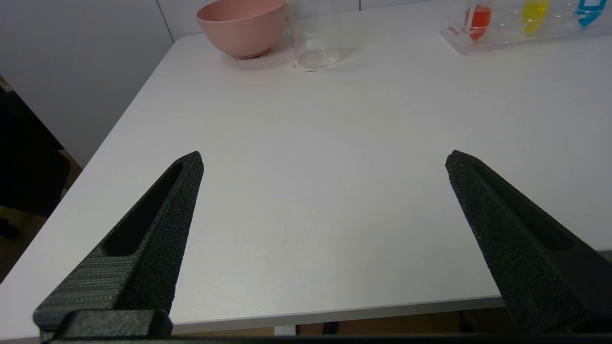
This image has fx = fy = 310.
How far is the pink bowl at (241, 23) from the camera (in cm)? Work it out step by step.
Real size ~ 12.6 cm
Edges: (202, 29), (283, 29)
Apparent size = 283 - 202 = 81 px
Depth = focal length * real size / apparent size = 310 * 12.6 / 81 = 48.2 cm
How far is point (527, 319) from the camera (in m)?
0.075
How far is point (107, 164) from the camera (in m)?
0.365
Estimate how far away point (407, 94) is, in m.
0.377
